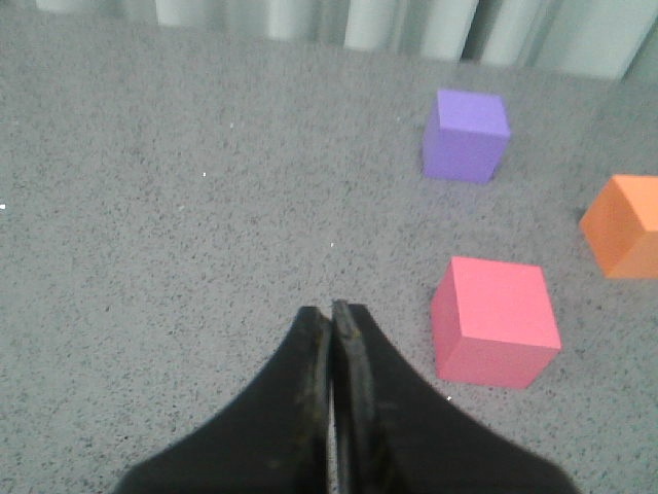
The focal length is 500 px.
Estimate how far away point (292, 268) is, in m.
0.392
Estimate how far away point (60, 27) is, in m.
0.589
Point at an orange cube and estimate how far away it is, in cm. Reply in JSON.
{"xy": [620, 221], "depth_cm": 40.1}
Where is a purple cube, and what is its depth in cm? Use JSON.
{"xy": [467, 131], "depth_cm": 43.5}
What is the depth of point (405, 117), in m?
0.536
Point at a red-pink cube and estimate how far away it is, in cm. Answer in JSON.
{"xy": [495, 328], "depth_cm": 30.2}
